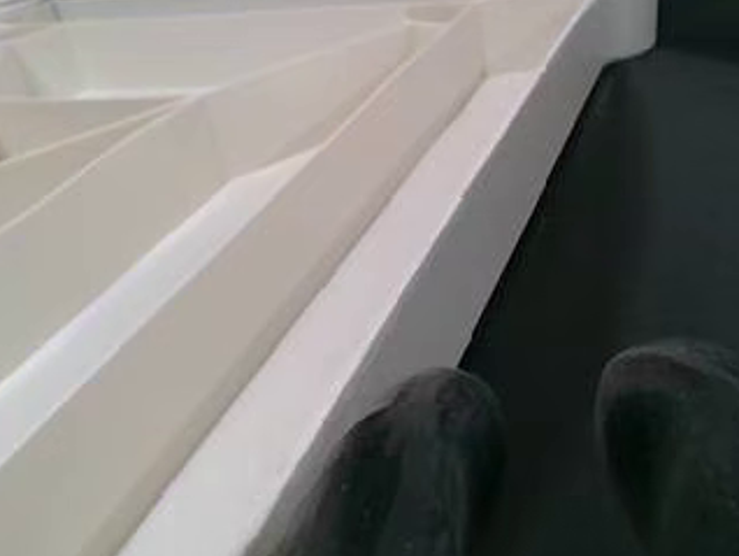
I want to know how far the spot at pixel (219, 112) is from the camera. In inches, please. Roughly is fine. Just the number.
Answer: 13
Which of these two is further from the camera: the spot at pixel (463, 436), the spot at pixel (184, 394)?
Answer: spot at pixel (184, 394)
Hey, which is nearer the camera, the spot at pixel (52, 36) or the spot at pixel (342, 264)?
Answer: spot at pixel (342, 264)
